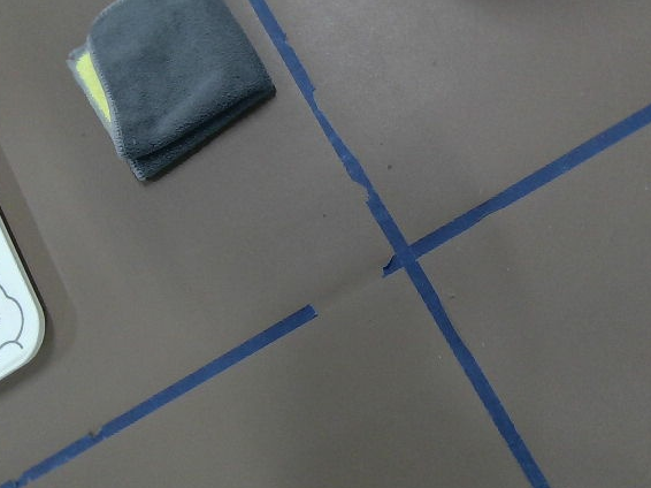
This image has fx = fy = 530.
From the lens, the surface at (481, 114) is about 0.349 meters away.
In the real scene, the surface at (28, 290) and the surface at (429, 365) are separated by 0.304 meters, point to point.
The surface at (429, 365) appears at a camera distance of 0.344 meters.
The image puts the surface at (295, 414) at a depth of 0.360 meters.
